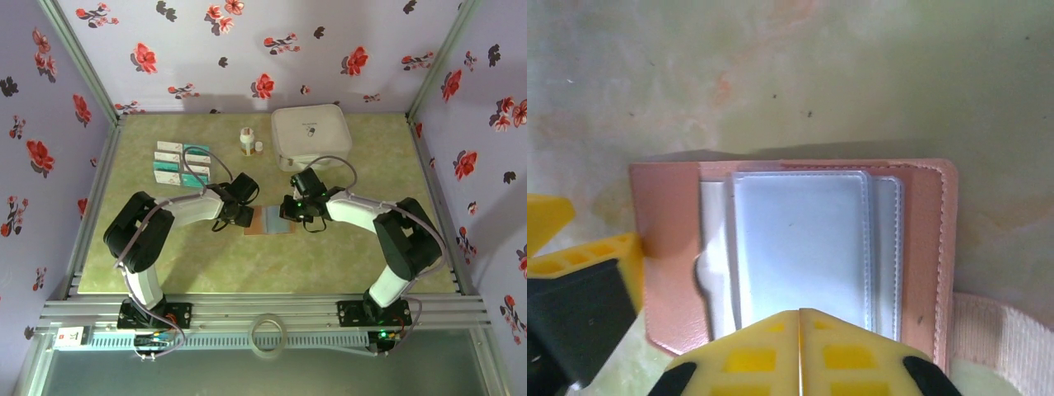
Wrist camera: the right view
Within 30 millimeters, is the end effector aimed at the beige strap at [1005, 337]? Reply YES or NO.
NO
